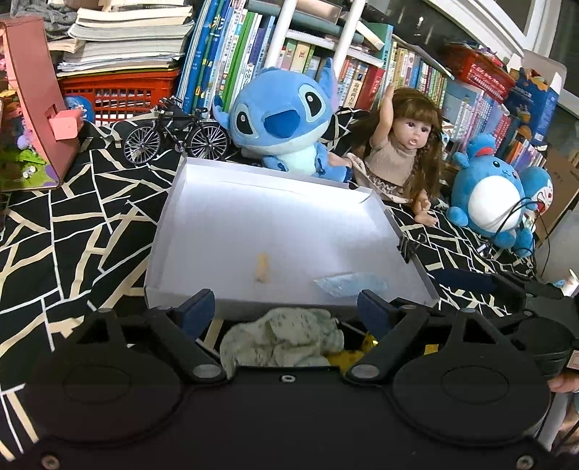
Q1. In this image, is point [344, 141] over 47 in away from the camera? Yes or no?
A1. No

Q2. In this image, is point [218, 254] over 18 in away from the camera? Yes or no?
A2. No

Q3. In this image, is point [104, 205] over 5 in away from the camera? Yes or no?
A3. Yes

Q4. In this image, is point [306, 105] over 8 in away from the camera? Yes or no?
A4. Yes

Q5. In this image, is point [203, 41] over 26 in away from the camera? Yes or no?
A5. No

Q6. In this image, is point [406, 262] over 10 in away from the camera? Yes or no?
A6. Yes

